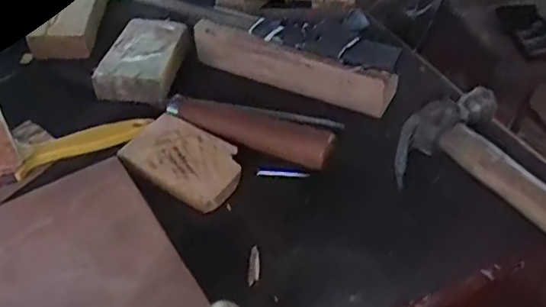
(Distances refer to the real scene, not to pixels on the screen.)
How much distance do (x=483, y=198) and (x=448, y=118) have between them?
69 mm

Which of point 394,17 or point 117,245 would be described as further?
point 394,17

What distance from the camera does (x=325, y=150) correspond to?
450mm

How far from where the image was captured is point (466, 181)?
17.57 inches

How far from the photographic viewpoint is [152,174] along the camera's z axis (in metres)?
0.446

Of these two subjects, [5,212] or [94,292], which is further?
[5,212]

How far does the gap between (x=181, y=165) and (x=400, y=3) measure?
3.000 feet

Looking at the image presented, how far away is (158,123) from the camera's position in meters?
0.481

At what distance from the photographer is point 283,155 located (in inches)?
18.02

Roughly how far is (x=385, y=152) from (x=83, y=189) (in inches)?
9.25

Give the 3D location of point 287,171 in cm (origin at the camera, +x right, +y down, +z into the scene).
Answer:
(1.1, 1.4, 45.9)

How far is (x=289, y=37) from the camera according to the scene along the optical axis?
0.510 metres

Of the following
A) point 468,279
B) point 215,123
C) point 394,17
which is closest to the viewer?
point 468,279

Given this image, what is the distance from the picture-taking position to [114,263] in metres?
0.384

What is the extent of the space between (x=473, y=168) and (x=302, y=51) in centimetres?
17.2

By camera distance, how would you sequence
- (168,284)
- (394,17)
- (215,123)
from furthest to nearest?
(394,17)
(215,123)
(168,284)

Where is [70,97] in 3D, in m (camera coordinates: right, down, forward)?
(-0.184, -0.051, 0.528)

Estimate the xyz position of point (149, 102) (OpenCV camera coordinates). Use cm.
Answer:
(-10.5, -4.3, 49.4)

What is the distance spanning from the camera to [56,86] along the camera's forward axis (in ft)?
1.725

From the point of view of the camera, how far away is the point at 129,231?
399 millimetres

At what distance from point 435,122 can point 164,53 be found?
245mm

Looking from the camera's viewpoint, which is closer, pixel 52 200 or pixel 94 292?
pixel 94 292

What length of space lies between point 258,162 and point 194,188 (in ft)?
0.193
